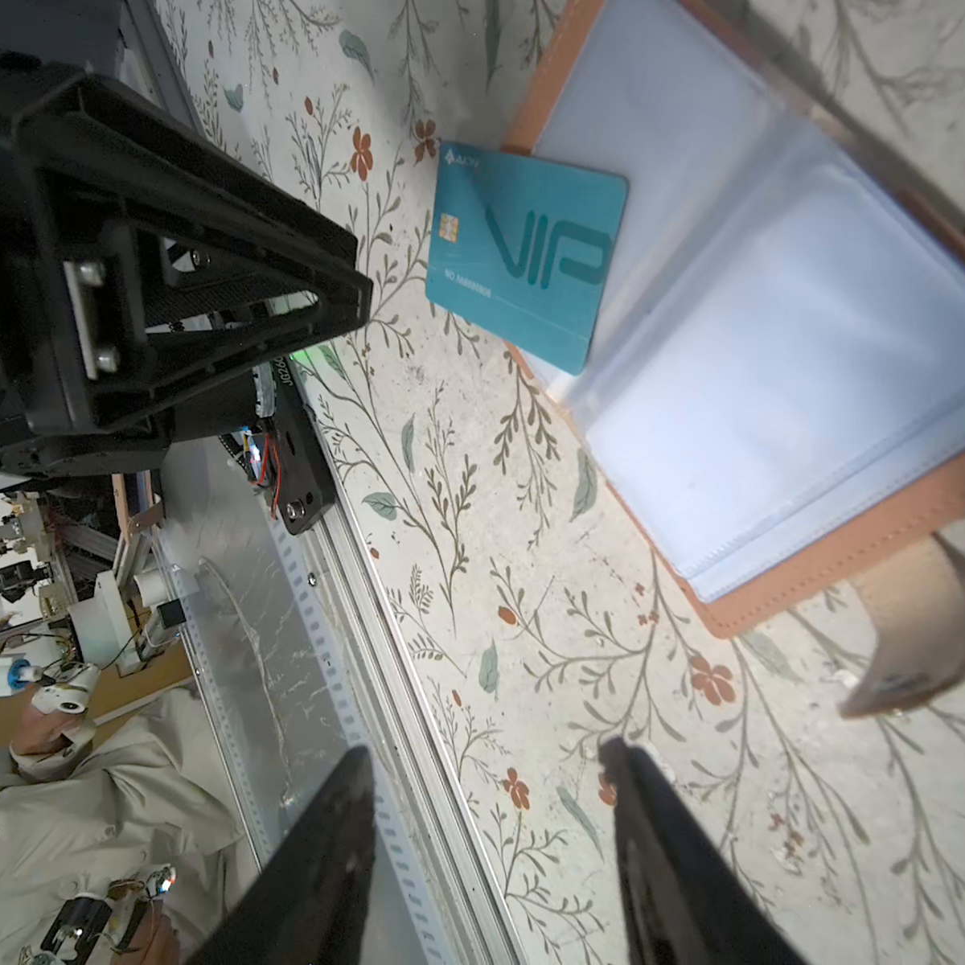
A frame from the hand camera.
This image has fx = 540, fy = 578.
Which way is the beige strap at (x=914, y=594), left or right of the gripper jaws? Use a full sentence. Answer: The side of the gripper that the beige strap at (x=914, y=594) is on is the right.
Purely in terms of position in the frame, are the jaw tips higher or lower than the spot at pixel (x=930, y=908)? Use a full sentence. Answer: The jaw tips are higher in the frame.
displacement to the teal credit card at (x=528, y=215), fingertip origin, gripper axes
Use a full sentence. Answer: Using the gripper's own axes, the move from the fingertips to the teal credit card at (x=528, y=215) is 0.7 cm right, 7.9 cm up and 13.2 cm forward.
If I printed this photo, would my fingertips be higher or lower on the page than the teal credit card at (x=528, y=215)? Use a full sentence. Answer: In the photo, the fingertips appear lower than the teal credit card at (x=528, y=215).
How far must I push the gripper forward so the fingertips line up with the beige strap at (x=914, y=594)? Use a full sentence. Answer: The gripper's remaining advance to be level with the beige strap at (x=914, y=594) is 4.1 cm.
